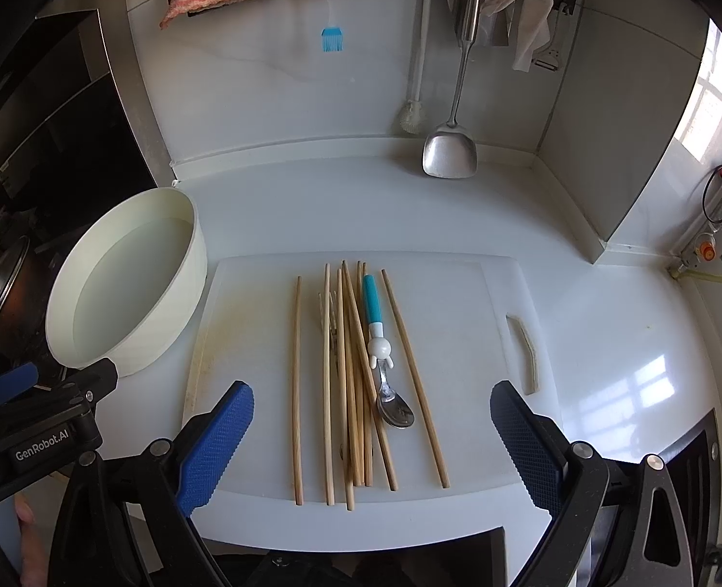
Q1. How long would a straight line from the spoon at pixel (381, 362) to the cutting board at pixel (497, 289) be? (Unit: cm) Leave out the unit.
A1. 17.1

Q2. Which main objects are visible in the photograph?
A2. Visible objects include wooden chopsticks, a spoon with a teal and white handle, a cutting board, a cream basin, a metal spatula and two gripper jaws.

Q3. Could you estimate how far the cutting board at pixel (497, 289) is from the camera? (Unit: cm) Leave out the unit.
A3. 33.6

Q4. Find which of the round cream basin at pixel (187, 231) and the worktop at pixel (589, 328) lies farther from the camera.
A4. round cream basin

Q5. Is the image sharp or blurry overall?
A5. Sharp

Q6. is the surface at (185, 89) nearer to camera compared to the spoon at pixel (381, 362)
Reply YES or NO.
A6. NO

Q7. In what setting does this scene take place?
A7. The scene takes place at a white kitchen counter.

